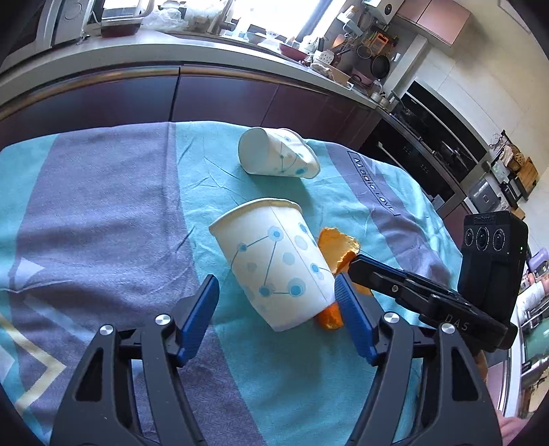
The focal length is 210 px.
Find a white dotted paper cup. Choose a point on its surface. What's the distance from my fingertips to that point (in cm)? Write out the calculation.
Where the fingertips would meet: at (275, 277), depth ≈ 13.1 cm
White dotted paper cup: at (269, 248), depth ≈ 11.9 cm
Forward = object depth - fingertip depth = 11.9 - 13.1 = -1.2 cm
Right of the fingertips ≈ -0.3 cm
Down from the fingertips ≈ -2.0 cm
Total distance = sqrt(forward^2 + right^2 + down^2) = sqrt((-1.2)^2 + (-0.3)^2 + (-2.0)^2) = 2.4 cm
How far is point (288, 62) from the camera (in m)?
0.599
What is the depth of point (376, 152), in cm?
139.9
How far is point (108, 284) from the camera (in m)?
0.101
